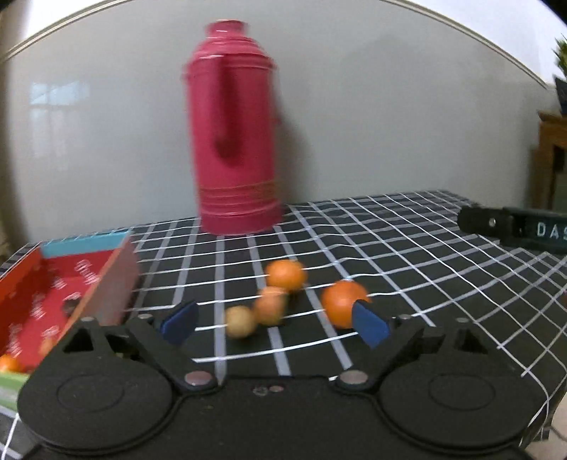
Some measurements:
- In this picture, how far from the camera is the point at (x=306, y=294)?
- 10.5 inches or so.
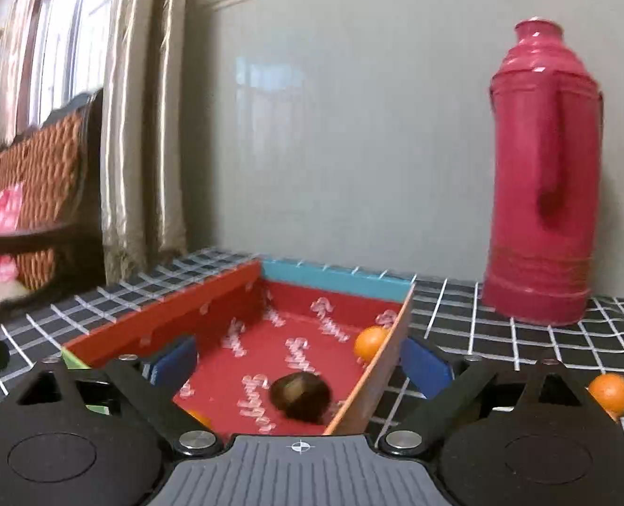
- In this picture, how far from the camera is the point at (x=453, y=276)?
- 20.4 inches or so.
